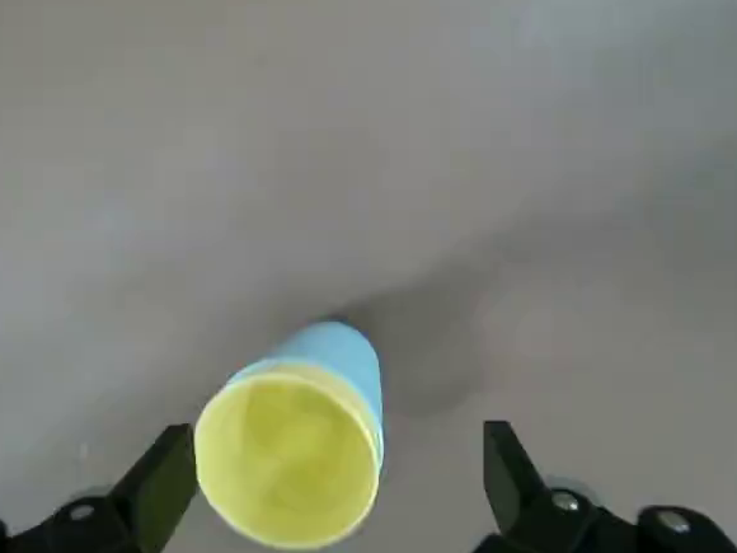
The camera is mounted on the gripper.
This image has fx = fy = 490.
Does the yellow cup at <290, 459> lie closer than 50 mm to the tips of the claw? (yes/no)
no
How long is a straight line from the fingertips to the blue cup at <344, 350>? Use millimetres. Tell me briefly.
Approximately 83 mm.
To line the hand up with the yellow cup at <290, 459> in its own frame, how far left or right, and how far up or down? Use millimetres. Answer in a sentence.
Go 26 mm left and 41 mm down.
